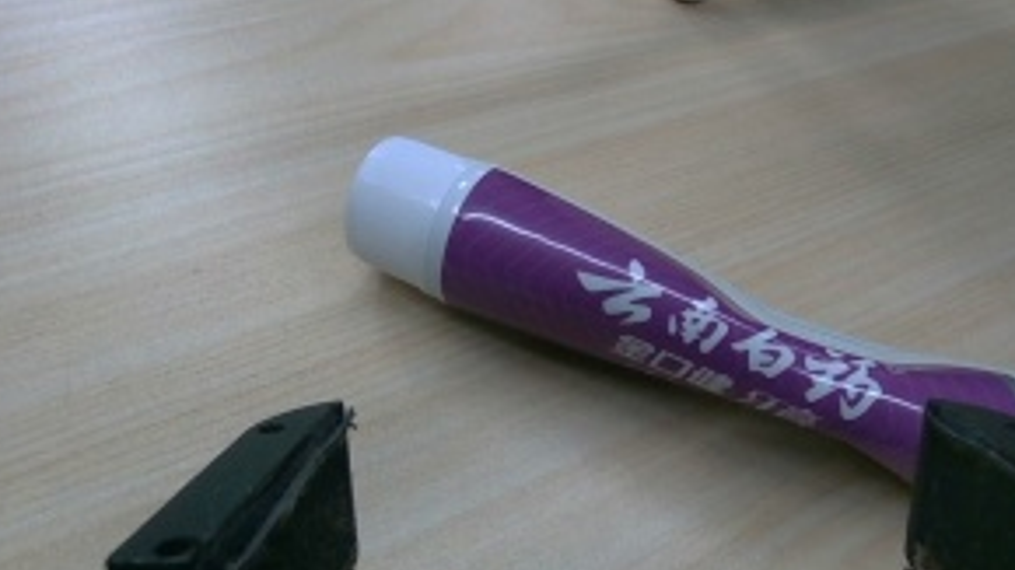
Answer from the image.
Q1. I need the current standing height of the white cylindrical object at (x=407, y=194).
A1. 29 millimetres

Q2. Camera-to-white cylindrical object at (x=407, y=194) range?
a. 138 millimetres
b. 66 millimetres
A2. a.

